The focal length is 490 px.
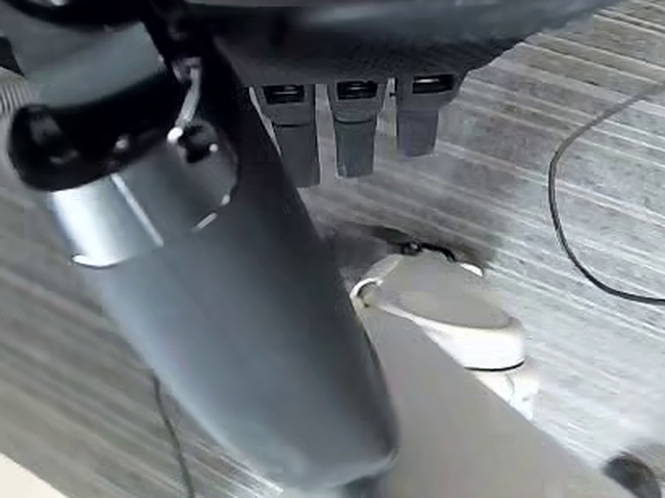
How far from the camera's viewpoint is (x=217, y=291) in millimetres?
74

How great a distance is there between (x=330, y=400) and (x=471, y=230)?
21.38 inches

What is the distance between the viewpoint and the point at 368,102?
0.131 metres

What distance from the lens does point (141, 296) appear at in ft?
0.237

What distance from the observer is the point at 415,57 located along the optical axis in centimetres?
7.1

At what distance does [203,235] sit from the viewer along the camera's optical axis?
69mm

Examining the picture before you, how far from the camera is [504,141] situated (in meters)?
0.576

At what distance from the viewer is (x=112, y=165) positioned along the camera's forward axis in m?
0.062

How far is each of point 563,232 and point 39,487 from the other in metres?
0.910

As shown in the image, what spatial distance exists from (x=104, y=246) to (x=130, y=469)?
865 millimetres

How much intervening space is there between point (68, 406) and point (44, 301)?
0.182 m

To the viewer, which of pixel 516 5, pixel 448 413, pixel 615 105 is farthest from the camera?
pixel 615 105

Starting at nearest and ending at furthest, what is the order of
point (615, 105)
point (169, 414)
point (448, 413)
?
point (448, 413), point (615, 105), point (169, 414)

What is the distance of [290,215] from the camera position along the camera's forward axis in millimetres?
81

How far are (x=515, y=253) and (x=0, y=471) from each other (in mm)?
923

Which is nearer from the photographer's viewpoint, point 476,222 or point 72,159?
point 72,159

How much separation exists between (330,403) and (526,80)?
562 millimetres

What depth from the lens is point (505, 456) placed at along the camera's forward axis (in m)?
0.133

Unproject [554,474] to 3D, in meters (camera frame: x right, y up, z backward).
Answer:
(0.054, -0.056, -0.126)

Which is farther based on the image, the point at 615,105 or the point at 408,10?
the point at 615,105

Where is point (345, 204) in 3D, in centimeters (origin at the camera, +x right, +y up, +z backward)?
(1.6, 5.8, -63.2)

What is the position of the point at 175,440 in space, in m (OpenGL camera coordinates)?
(-0.248, -0.301, -0.770)

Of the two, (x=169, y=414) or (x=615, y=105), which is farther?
(x=169, y=414)
